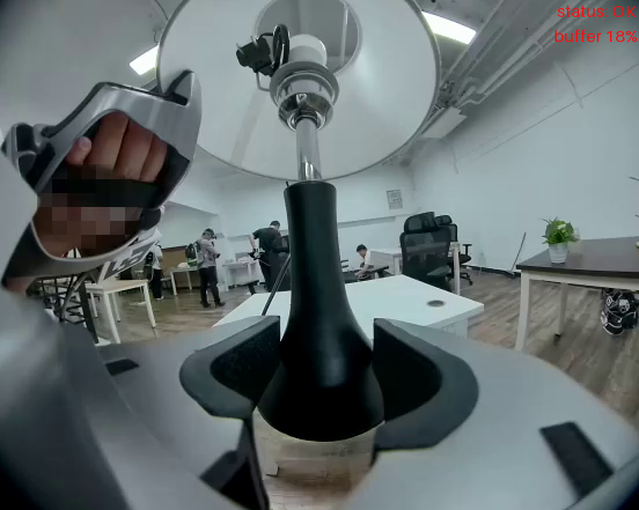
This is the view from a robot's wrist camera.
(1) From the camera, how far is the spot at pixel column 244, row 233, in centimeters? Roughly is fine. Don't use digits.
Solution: four hundred sixty-eight centimetres
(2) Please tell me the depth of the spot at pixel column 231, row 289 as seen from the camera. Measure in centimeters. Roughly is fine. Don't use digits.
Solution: four hundred sixty-six centimetres
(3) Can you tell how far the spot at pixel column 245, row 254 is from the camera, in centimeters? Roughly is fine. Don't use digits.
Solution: four hundred seventy-four centimetres
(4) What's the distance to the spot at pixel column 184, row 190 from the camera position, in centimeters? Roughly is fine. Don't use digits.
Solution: three hundred forty-three centimetres
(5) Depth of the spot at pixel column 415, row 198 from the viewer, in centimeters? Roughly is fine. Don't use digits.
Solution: four hundred sixty-one centimetres
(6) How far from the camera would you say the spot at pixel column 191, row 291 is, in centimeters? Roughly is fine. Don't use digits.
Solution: four hundred seventy centimetres
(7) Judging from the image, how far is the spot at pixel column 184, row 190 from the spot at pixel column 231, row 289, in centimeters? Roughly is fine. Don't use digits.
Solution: two hundred eighty-six centimetres
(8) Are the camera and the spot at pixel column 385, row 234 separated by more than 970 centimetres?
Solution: no
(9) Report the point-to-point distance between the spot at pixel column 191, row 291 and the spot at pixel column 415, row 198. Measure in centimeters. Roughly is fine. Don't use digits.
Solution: seven hundred twenty-six centimetres
